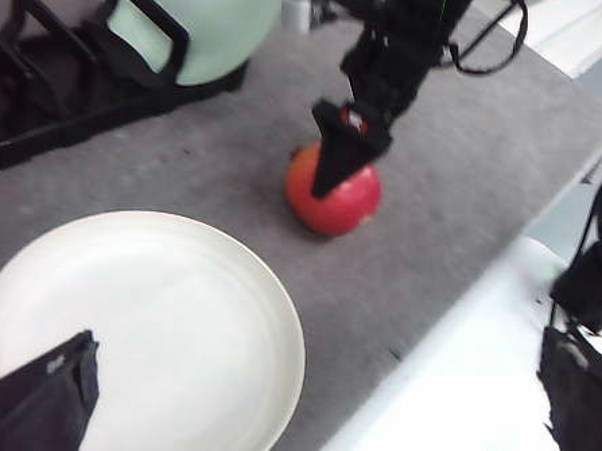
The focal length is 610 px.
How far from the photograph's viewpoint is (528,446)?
47.3 centimetres

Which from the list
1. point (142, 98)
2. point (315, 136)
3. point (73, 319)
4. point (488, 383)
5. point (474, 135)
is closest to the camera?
point (73, 319)

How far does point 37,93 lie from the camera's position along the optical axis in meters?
0.499

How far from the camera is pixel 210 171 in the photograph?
54.7 centimetres

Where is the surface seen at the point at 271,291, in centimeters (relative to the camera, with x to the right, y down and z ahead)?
(-2.2, 5.0, 46.2)

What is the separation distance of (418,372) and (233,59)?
310 millimetres

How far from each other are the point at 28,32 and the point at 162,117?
146 mm

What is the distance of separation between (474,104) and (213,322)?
0.488 metres

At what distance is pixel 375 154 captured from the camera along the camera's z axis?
45.8 centimetres

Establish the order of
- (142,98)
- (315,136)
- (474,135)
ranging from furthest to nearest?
(474,135) → (315,136) → (142,98)

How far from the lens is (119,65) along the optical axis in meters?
0.558

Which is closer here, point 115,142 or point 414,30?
point 414,30

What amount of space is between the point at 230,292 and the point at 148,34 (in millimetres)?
274

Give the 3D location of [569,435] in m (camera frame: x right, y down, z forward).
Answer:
(0.048, 0.037, 0.109)

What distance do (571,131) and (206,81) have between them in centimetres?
52.2

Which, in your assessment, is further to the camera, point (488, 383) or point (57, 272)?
point (488, 383)

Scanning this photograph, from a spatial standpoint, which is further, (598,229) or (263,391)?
(598,229)

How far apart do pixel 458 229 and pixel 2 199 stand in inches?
15.98

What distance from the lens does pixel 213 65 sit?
55.4cm

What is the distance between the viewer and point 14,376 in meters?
0.103

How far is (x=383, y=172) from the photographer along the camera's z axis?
62.5 centimetres

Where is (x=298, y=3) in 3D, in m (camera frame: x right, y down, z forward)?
(-0.002, -0.160, 0.436)

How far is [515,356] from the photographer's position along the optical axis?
1.731 feet
